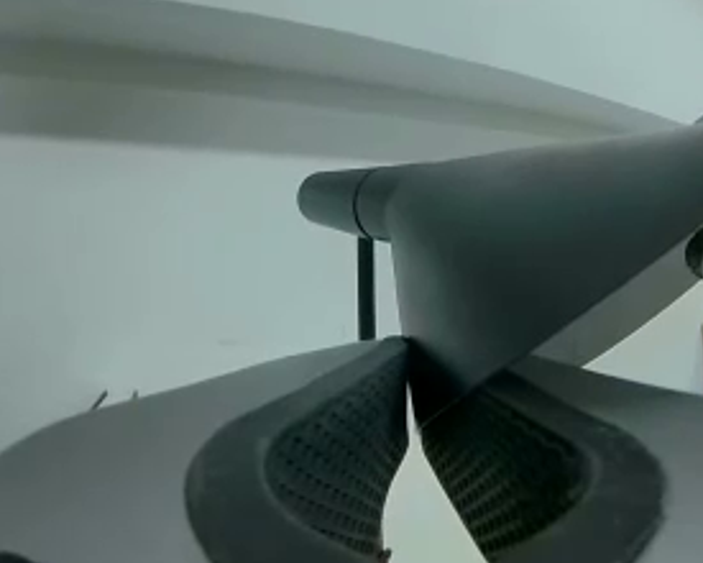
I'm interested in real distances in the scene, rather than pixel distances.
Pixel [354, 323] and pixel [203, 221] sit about 28.0 cm from each other.
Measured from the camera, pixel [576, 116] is 83.4 cm away.
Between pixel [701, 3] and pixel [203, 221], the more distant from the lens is pixel [701, 3].
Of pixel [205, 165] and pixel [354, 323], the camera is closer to pixel [205, 165].
